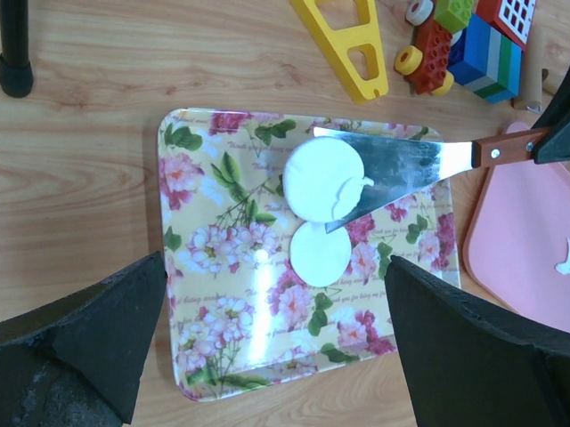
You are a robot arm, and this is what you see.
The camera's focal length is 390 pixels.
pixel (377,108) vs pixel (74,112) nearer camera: Pixel (74,112).
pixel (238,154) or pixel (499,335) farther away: Pixel (238,154).
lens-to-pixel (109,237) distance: 265 mm.
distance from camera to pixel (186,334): 279 mm.
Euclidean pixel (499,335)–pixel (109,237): 250 mm.
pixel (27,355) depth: 65 mm.
